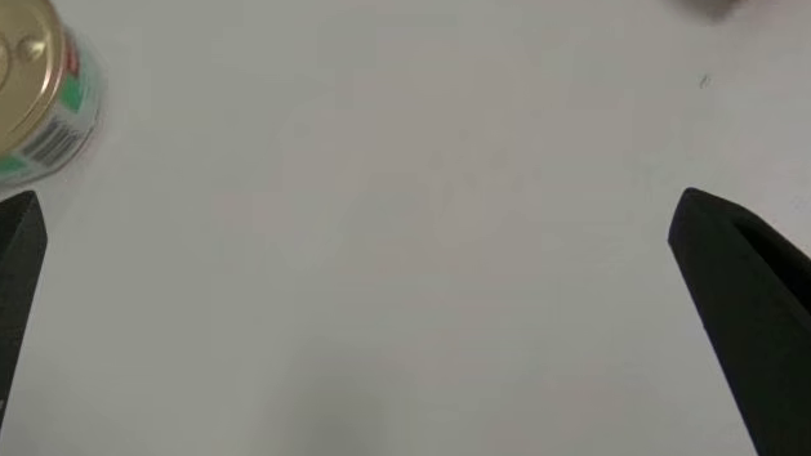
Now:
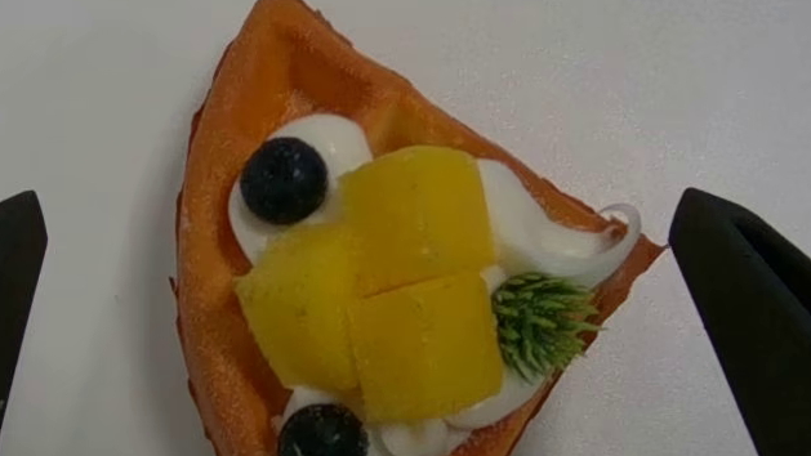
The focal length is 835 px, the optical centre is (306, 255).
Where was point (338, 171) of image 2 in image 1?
out of view
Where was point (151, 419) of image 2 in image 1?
out of view
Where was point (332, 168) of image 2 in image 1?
out of view
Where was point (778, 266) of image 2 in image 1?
on the gripper
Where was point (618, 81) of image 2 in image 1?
out of view
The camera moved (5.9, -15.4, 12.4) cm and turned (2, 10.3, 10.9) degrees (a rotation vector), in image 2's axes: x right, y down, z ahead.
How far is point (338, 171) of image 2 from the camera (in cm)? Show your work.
Same point in image 1: out of view, so can't triangulate
Depth ≈ 12.9 cm
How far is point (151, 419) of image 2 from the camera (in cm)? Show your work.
Same point in image 1: out of view, so can't triangulate
Depth ≈ 15.9 cm
